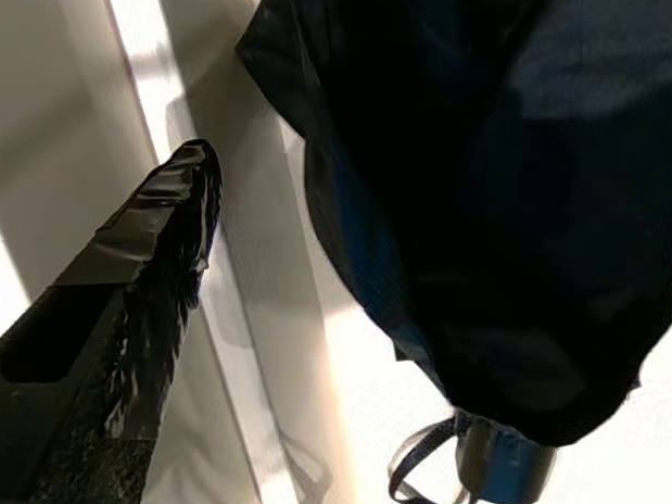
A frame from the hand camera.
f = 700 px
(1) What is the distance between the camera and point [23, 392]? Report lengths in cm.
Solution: Roughly 8.0 cm.
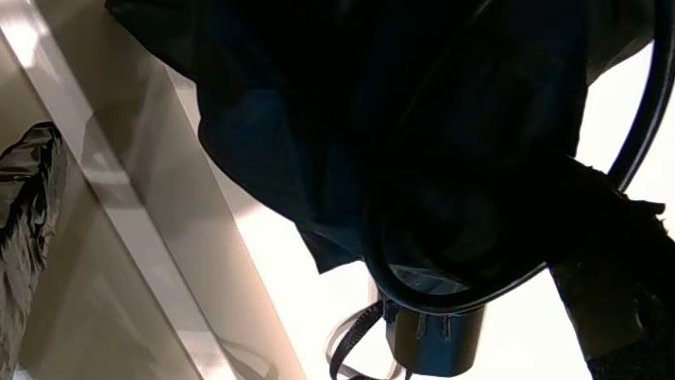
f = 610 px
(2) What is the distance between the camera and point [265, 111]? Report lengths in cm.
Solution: Roughly 12.1 cm.
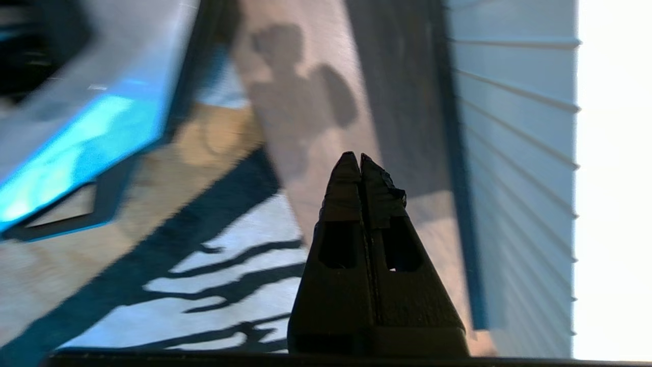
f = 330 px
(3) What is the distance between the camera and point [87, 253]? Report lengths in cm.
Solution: Roughly 67.4 cm.
